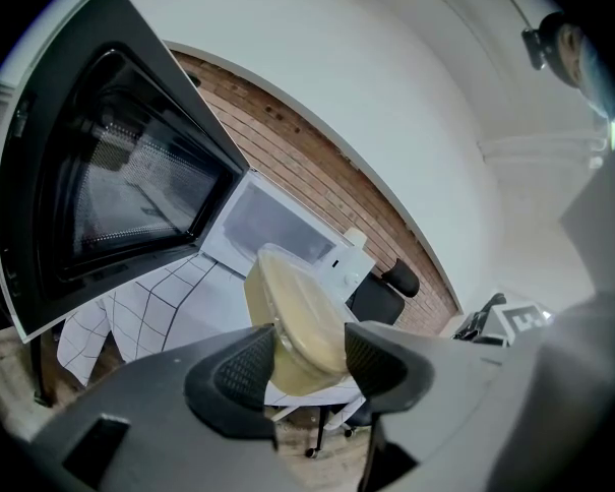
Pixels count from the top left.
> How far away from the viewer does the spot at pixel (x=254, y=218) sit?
0.366 m.
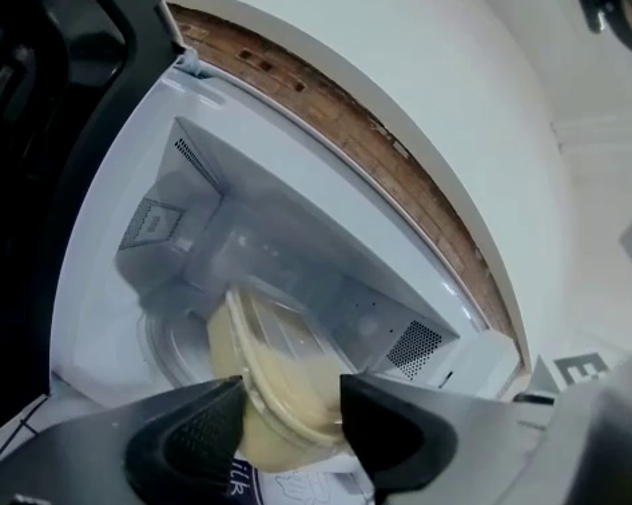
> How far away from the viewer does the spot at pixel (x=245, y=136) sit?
0.094 m.
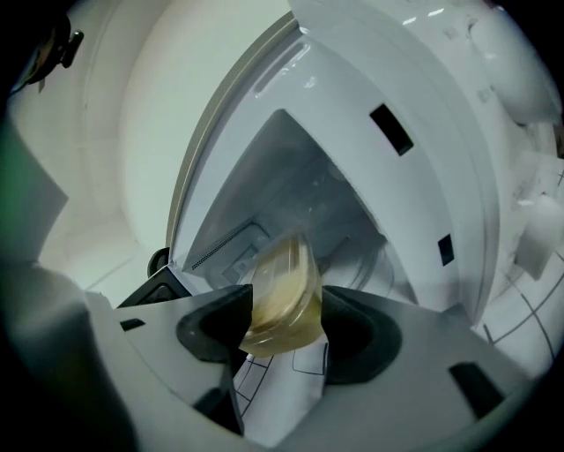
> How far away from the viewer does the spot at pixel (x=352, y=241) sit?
0.230 m.
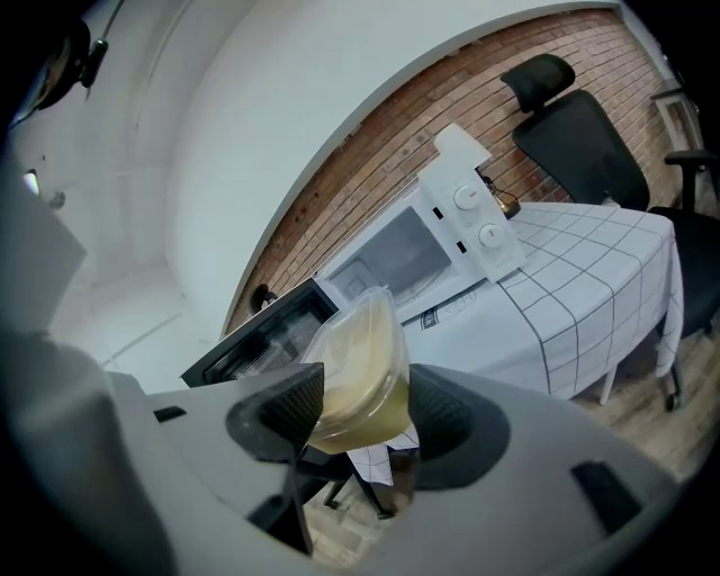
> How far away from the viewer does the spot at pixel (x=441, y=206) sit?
0.265 m.
